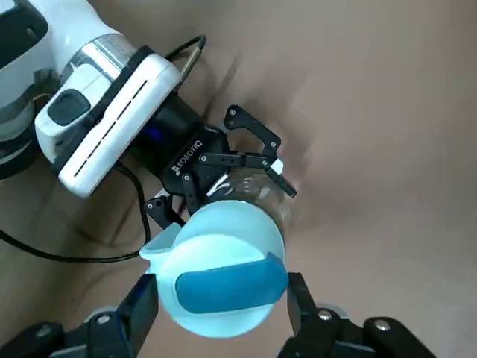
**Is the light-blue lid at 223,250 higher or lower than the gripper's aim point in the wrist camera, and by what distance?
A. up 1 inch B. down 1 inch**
A

